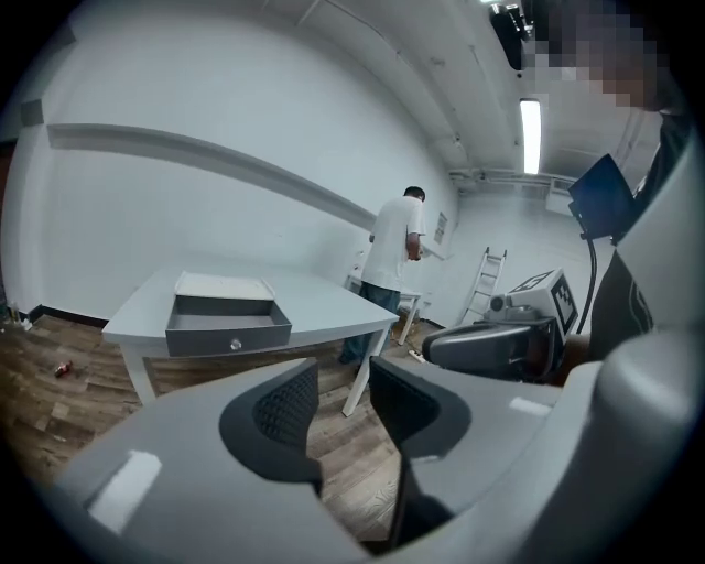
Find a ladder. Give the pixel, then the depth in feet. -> (485, 270), 8.4 ft
